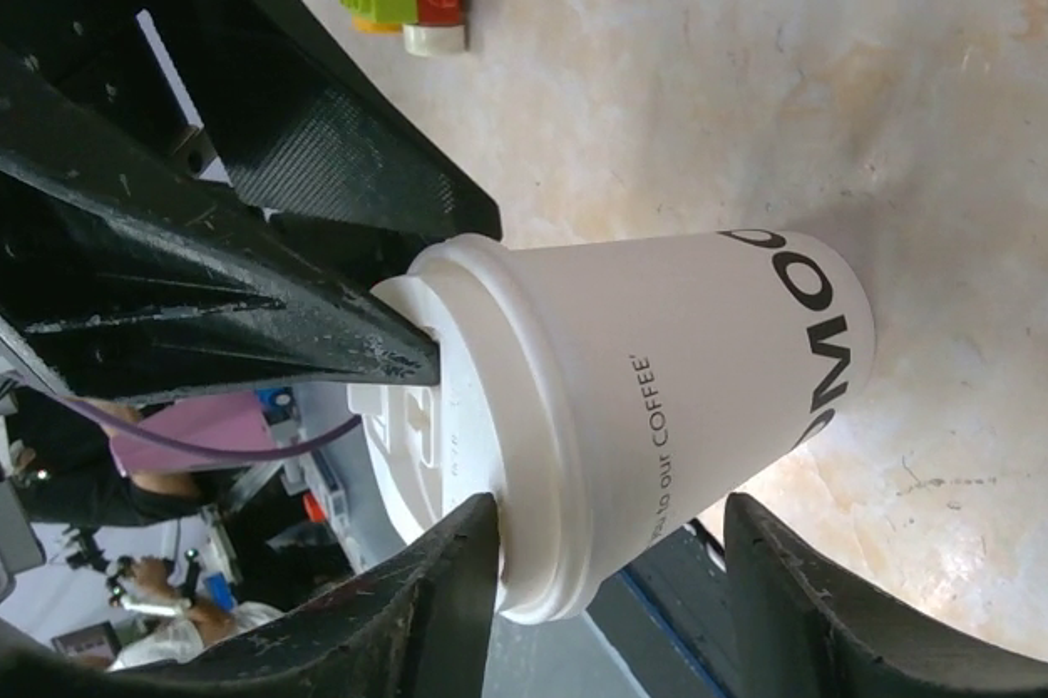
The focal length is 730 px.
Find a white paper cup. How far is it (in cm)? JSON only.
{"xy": [655, 359], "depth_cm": 14.7}
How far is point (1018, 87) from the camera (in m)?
0.157
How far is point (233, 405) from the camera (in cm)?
91.8
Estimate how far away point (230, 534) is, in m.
2.971
